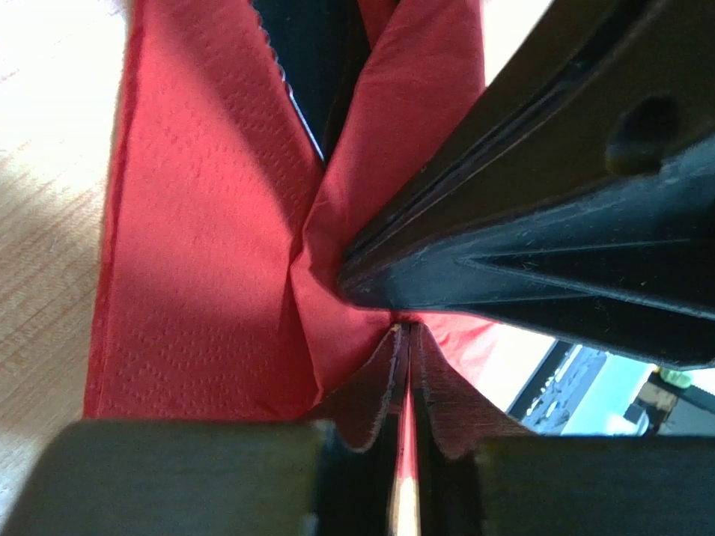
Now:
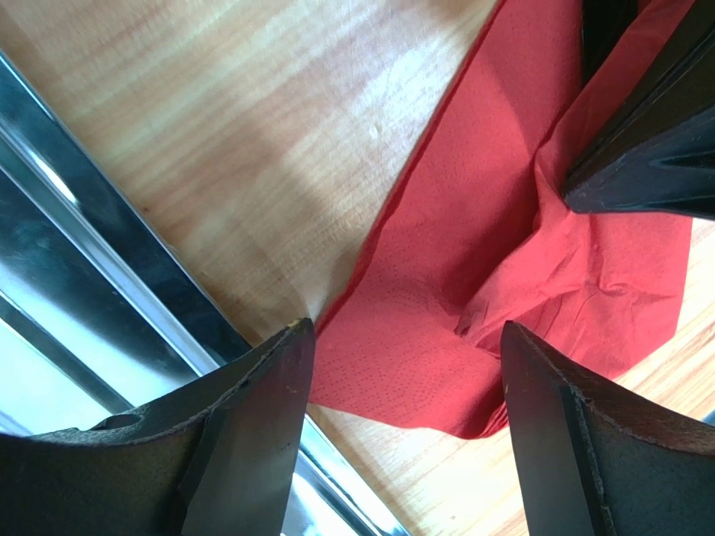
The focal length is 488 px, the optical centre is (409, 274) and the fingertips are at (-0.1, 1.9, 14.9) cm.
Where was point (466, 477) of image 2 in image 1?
out of view
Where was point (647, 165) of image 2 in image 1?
[455, 261]
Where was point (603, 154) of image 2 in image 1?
[394, 240]
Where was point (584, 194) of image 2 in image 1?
[367, 289]
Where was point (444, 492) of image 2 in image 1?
out of view
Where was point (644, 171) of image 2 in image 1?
[450, 268]
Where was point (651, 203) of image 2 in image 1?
[453, 303]
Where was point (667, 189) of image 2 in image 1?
[474, 290]
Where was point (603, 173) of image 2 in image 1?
[395, 267]
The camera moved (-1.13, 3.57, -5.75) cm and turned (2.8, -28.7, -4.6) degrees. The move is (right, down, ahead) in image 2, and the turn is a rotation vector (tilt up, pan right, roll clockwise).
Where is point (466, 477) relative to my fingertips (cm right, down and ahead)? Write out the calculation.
In image 1: out of view, so can't triangulate
Depth by eye ≈ 21.8 cm
Right of the camera = (x - centre x) × depth / focal length = (466 - 409) × 21.8 / 488 = 2.5 cm
Down from the camera = (y - centre y) × depth / focal length = (477 - 274) × 21.8 / 488 = 9.1 cm
Offset = (right, down, depth) - fingertips = (2.5, 9.1, 21.8) - (-0.1, 1.9, 14.9) = (2.6, 7.2, 6.9) cm
Between the fingers? no
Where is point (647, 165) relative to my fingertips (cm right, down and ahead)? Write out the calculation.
In image 1: (455, 261)
Lens distortion: small
Without the rotation = (455, 261) rotated by (-2.8, 28.7, 4.6) degrees = (739, 301)
Parallax in y = 301 - 165 = 136 px
Pixels from centre = 301 - 274 = 27 px
Depth = (focal length × move down - pixels from centre × move ahead) / parallax = (488 × 3.57 - 27 × (-5.75)) / 136 = (1742.16 - (-155.25)) / 136 = 1897.41 / 136 = 14.0 cm
Right of the camera = (x - centre x) × depth / focal length = (647 - 409) × 14.0 / 488 = 6.8 cm
Down from the camera = (y - centre y) × depth / focal length = (165 - 274) × 14.0 / 488 = -3.1 cm
Offset = (right, down, depth) - fingertips = (6.8, -3.1, 14.0) - (-0.1, 1.9, 14.9) = (6.9, -5.0, -0.9) cm
Between the fingers? no
